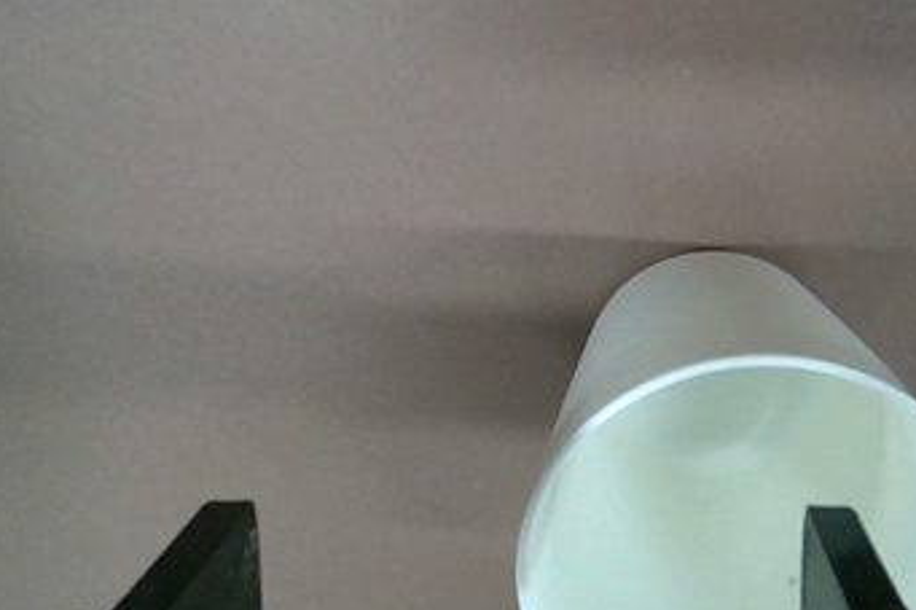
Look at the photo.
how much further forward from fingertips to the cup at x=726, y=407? 8.2 centimetres
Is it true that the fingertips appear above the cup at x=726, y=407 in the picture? No
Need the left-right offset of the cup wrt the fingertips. Right: 4.1 centimetres
